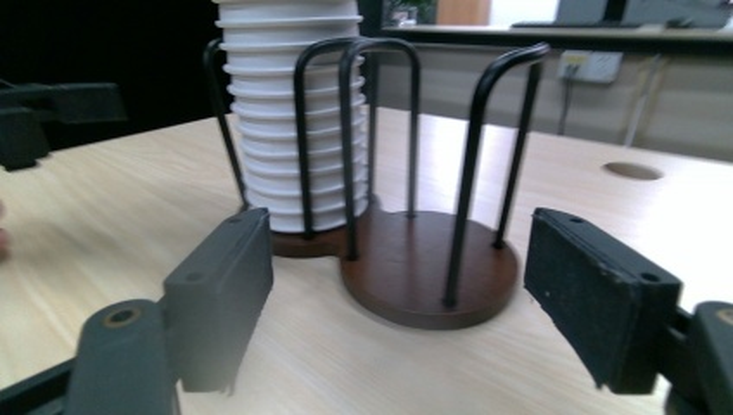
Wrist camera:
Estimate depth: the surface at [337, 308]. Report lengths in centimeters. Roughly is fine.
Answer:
20
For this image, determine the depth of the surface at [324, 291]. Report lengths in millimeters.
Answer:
215
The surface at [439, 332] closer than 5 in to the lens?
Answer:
Nope.
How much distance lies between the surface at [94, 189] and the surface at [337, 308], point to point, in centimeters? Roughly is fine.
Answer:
29
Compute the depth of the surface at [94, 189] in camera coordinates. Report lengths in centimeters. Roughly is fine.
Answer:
35
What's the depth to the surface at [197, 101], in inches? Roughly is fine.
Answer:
43
